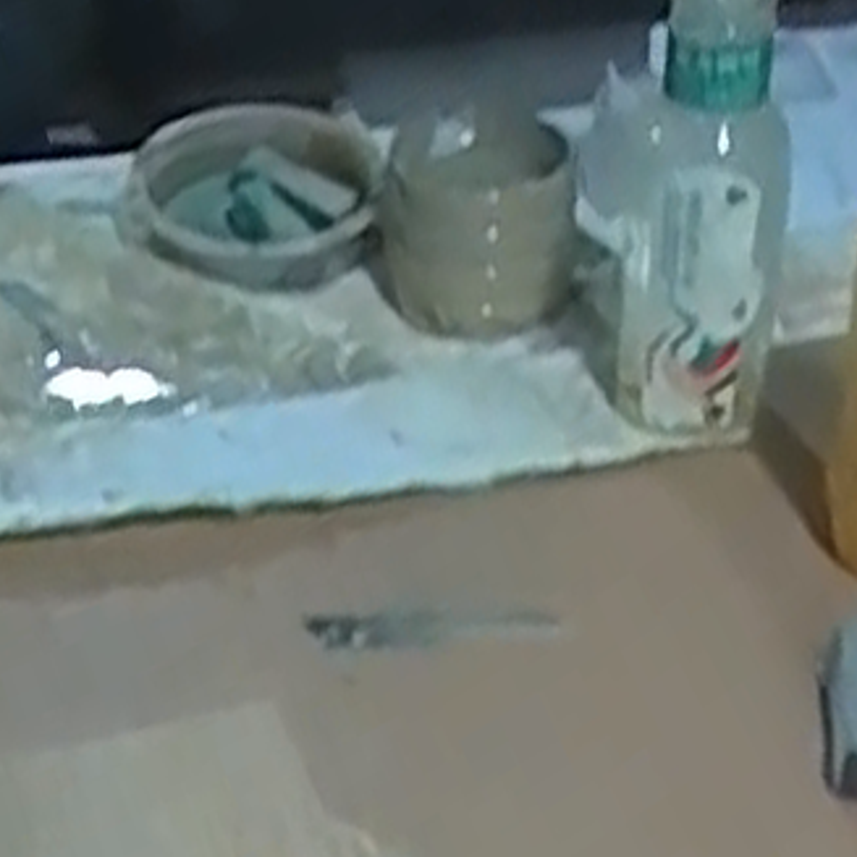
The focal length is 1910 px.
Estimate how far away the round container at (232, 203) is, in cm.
96.1
